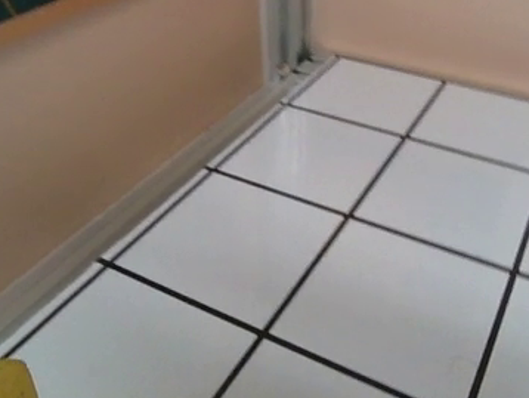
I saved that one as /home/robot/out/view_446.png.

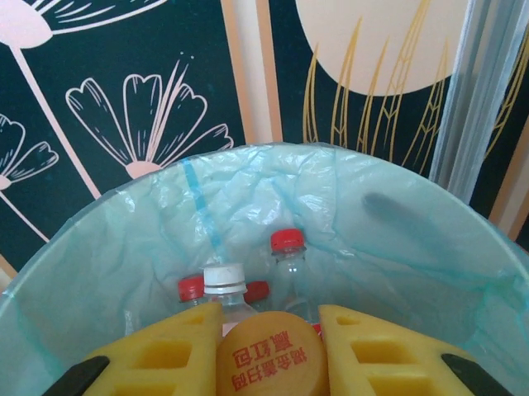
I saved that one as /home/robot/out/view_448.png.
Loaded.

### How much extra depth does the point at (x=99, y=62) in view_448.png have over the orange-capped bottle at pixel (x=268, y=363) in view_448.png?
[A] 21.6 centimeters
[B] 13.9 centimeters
[A]

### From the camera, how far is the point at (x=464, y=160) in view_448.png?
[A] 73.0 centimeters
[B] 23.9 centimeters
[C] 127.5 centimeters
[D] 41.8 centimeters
[D]

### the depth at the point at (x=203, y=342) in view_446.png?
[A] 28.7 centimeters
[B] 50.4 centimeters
[A]

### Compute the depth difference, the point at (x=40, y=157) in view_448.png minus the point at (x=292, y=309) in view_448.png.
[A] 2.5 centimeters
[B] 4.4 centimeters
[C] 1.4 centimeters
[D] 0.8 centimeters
[B]

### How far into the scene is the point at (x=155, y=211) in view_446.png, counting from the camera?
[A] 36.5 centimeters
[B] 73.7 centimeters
[A]

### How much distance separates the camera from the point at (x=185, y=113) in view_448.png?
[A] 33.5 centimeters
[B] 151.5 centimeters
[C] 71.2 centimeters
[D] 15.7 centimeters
[A]

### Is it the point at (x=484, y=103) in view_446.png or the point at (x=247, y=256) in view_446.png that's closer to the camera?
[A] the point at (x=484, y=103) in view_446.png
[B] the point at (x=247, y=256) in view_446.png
[B]

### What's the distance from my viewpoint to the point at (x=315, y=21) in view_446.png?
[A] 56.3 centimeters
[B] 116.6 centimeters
[A]

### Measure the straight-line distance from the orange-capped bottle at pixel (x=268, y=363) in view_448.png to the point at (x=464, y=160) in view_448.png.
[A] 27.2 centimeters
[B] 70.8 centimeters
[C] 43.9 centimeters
[C]

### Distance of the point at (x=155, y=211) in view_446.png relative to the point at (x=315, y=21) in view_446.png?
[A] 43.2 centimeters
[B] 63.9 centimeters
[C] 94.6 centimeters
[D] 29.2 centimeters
[D]

